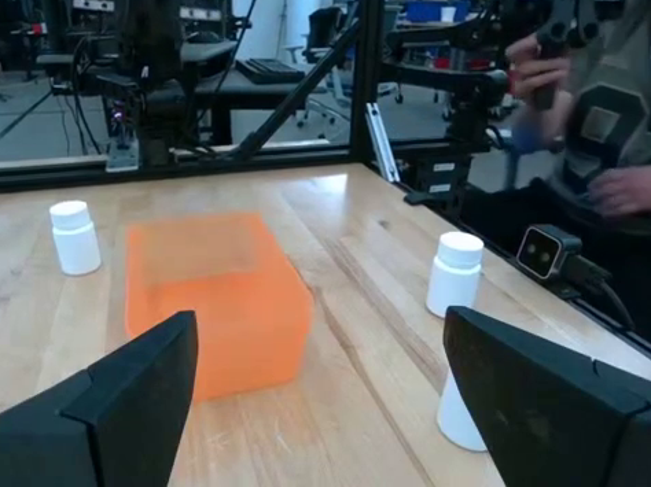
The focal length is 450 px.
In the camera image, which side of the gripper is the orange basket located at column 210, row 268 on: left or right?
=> left
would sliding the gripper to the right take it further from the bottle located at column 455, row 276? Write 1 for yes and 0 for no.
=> 0
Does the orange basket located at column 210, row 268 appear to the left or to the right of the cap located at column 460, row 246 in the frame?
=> left
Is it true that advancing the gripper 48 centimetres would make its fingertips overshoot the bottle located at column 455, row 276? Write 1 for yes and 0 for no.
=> 1
